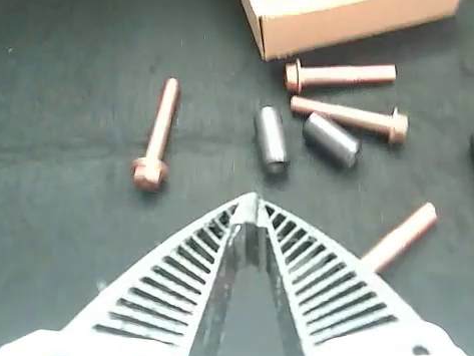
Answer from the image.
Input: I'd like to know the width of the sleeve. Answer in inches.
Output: approx. 0.6 in
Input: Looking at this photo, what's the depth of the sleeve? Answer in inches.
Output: approx. 10.3 in
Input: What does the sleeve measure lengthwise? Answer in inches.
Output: approx. 1.6 in
